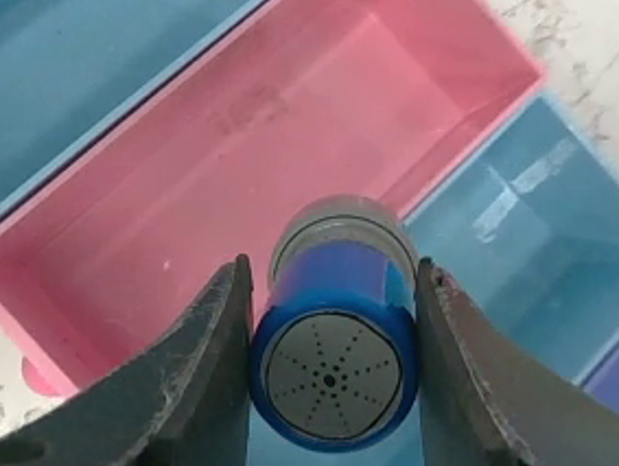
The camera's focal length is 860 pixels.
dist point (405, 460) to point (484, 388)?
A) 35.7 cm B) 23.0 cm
B
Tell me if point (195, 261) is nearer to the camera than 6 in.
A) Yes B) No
B
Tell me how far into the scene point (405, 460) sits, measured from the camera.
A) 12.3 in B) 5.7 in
A
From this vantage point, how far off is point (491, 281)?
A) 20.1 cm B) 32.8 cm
B
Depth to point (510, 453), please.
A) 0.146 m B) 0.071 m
B
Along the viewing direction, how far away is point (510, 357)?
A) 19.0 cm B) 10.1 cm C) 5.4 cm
B
